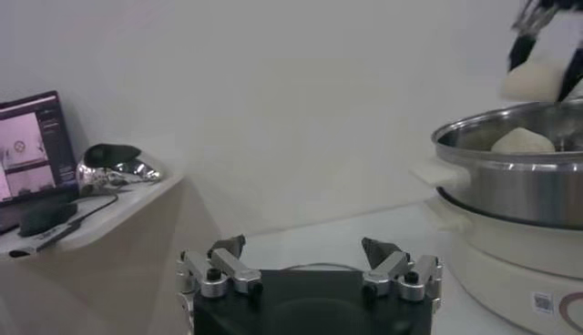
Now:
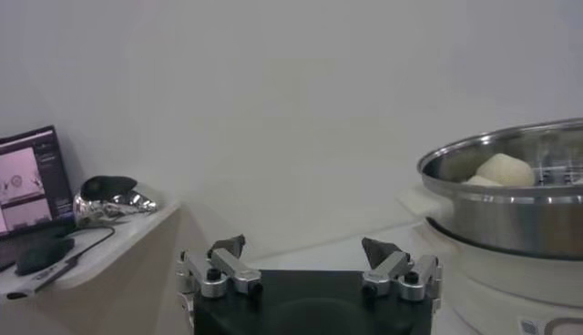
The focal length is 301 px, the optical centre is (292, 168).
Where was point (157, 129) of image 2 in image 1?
[161, 98]
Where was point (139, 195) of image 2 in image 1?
[143, 164]
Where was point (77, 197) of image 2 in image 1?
[81, 165]
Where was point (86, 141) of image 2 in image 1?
[90, 108]
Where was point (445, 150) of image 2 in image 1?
[462, 124]
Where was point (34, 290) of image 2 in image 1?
[36, 249]
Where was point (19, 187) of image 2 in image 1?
[22, 153]
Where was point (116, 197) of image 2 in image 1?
[119, 166]
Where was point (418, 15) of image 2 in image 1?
out of view
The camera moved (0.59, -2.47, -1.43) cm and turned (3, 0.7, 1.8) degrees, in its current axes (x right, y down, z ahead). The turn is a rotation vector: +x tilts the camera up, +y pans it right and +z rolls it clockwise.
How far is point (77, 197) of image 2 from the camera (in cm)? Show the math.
Match in image 1: (81, 165)
Lens distortion: small
Without the rotation = (81, 165) rotated by (-3, -0.7, -1.8) degrees = (75, 188)
Disparity in y = 188 - 197 = -9 px, too small to triangulate
Depth by eye ≈ 67.1 cm
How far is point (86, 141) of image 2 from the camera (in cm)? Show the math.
Match in image 1: (90, 108)
Lens distortion: small
Without the rotation = (90, 108) rotated by (-3, -0.7, -1.8) degrees = (85, 130)
Disparity in y = 130 - 141 = -11 px
Pixels from centre = 130 - 168 = -38 px
Depth = (focal length × move down - pixels from centre × move ahead) / disparity = (301 × (-2.47) - (-38) × (-1.43)) / (-11) = (-743.47 - 54.34) / (-11) = -797.81 / (-11) = 72.5 cm
